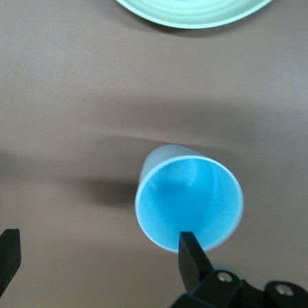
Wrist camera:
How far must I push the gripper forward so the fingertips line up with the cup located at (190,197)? 4.2 in or so.
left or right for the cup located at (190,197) right
